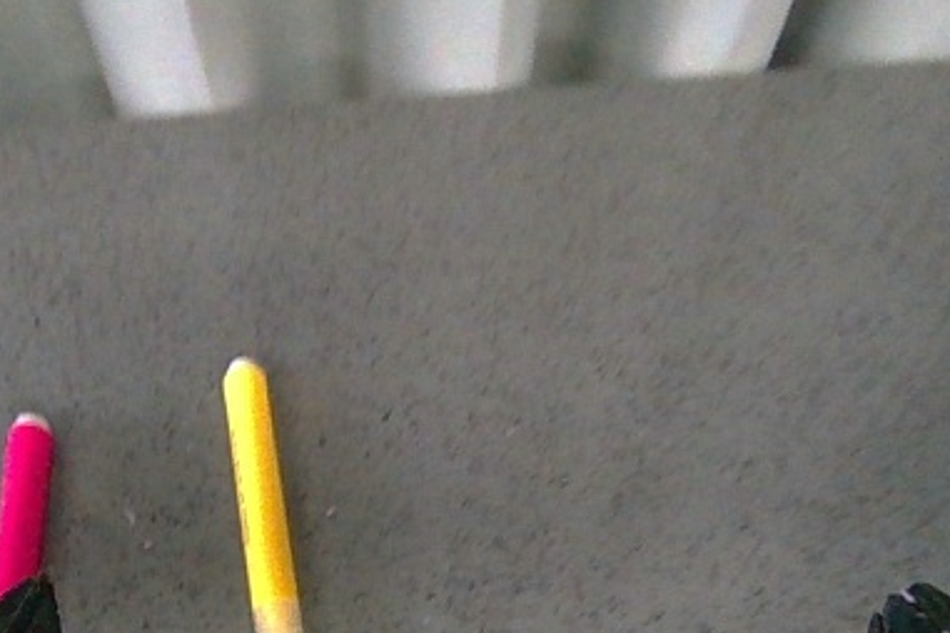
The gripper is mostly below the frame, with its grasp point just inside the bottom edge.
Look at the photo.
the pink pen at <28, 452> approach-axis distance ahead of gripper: 23 cm
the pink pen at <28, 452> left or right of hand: Left
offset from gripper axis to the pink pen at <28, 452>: 14 cm to the left, 13 cm down
